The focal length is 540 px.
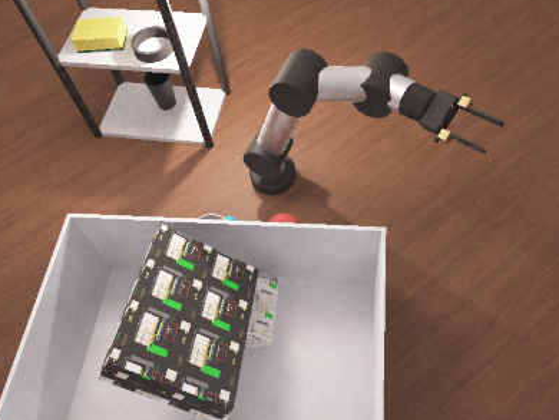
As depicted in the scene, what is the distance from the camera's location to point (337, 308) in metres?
1.10

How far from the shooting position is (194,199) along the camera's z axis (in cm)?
129.5

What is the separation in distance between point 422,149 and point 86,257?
0.81 metres

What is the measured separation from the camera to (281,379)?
40.88 inches

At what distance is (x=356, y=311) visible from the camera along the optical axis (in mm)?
1098

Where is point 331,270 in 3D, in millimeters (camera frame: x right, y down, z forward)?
(108, 125, 1100)

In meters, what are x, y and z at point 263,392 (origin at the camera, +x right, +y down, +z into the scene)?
(-0.031, 0.353, 1.029)

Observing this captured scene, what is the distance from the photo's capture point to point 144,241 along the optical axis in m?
1.08

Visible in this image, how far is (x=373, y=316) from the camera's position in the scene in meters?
1.09

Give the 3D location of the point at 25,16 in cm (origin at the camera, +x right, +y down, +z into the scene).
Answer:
(-51.5, -39.1, 111.7)

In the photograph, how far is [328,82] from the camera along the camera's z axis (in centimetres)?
97.5

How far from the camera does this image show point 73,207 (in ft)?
4.33

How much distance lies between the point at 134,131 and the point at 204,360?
30.39 inches

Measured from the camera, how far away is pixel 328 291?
3.701 feet
